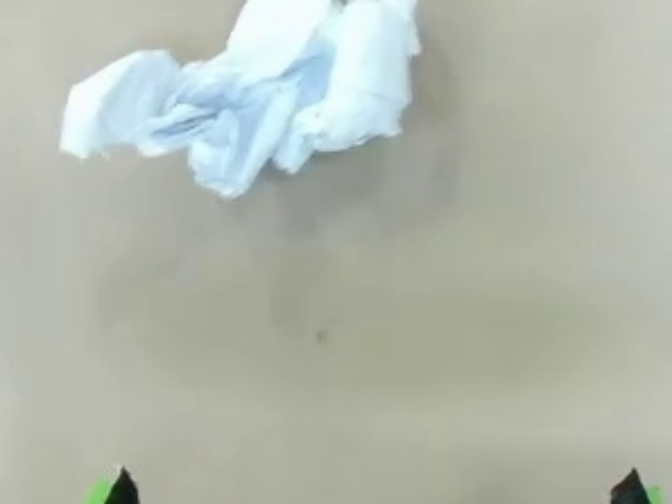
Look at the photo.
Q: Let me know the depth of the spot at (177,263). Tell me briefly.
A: I'd say 23.3 cm.
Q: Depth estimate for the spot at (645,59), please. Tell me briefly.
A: About 19.9 cm.
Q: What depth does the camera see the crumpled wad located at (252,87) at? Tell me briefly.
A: 19.4 cm.
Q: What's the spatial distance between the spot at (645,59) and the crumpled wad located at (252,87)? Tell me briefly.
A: Somewhere around 10.0 cm.
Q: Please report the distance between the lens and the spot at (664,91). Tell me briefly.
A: Around 20.0 cm.
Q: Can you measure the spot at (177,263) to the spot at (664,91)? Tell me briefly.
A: I'd say 14.2 cm.
